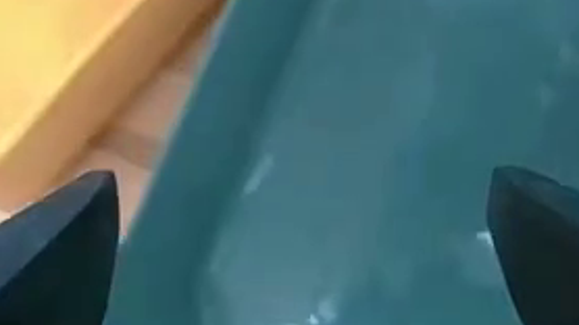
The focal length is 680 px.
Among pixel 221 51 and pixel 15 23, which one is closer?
pixel 221 51

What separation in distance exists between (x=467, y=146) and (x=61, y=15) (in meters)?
0.236

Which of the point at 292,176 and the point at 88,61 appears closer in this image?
the point at 88,61

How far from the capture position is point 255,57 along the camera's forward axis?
0.308m

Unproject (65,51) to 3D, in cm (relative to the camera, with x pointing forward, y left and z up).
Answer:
(37.5, 12.8, 6.3)

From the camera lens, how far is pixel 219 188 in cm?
31.6

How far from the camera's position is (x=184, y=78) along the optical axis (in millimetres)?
356

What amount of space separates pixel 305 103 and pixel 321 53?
27mm

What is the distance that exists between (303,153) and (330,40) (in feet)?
0.193

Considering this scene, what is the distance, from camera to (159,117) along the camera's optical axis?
35.5cm

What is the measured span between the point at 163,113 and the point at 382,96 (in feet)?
0.375

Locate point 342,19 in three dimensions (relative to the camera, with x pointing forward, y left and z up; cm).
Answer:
(34.1, -2.7, 7.3)

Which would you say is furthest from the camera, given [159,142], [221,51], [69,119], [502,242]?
[159,142]

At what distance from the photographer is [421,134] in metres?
0.324

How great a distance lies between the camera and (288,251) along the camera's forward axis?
32.6 centimetres

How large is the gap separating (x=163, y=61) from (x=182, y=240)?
0.353ft

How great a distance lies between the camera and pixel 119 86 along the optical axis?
0.328m

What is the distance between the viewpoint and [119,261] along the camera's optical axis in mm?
262

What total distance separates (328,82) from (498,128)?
83 millimetres

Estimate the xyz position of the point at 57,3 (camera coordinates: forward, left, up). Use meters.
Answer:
(0.382, 0.136, 0.093)

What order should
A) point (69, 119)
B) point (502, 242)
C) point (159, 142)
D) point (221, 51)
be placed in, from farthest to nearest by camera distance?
point (159, 142), point (69, 119), point (221, 51), point (502, 242)

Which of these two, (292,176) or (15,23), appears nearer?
(292,176)

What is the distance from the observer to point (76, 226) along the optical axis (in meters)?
0.085
